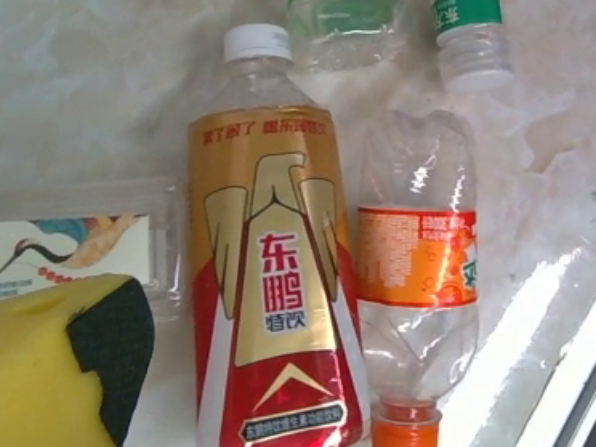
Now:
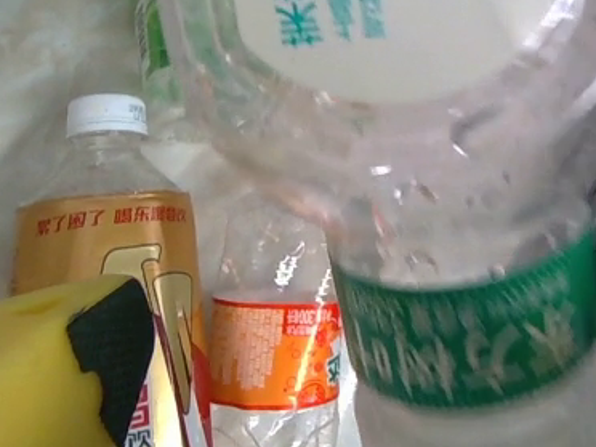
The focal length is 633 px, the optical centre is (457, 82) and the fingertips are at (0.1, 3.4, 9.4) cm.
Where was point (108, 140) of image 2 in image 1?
[258, 64]
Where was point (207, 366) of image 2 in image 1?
[353, 265]
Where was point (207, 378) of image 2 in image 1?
[353, 276]
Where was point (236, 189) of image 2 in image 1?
[375, 112]
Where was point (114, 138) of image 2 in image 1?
[263, 63]
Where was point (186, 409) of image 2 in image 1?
[334, 297]
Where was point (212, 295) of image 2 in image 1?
[356, 204]
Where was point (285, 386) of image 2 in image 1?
[424, 286]
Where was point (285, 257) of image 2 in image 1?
[419, 168]
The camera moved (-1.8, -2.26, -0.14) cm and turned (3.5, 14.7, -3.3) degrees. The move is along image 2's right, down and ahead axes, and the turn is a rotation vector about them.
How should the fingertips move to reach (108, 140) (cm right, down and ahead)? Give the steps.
Same point in image 1: (258, 64)
Lens distortion: small
Corrected for the turn = (258, 64) rotated by (-3.5, -14.7, 3.3) degrees = (60, 85)
Parallax in y = 85 - 140 = -55 px
Pixels from centre = 85 - 82 = 3 px
Depth = (focal length · move down - pixels from centre · move ahead) / parallax = (633 · (-2.26) - 3 · (-0.14)) / (-55) = (-1430.58 - (-0.42)) / (-55) = -1430.16 / (-55) = 26.0 cm
Right of the camera ≈ -14.5 cm
Down from the camera ≈ 2.4 cm
Offset = (right, down, depth) - fingertips = (-14.5, 2.4, 26.0) - (0.1, 3.4, 9.4) = (-14.6, -1.0, 16.6) cm
Would closing now pinch that exact spot? no
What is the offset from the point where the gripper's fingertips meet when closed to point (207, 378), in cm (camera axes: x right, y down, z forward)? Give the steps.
Same point in image 1: (353, 276)
Lens distortion: too large to triangulate
Estimated depth ≈ 24.2 cm
Right of the camera ≈ -9.7 cm
Down from the camera ≈ 11.5 cm
Offset = (right, down, depth) - fingertips = (-9.7, 11.5, 24.2) - (0.1, 3.4, 9.4) = (-9.8, 8.1, 14.8) cm
Would closing now pinch that exact spot? no
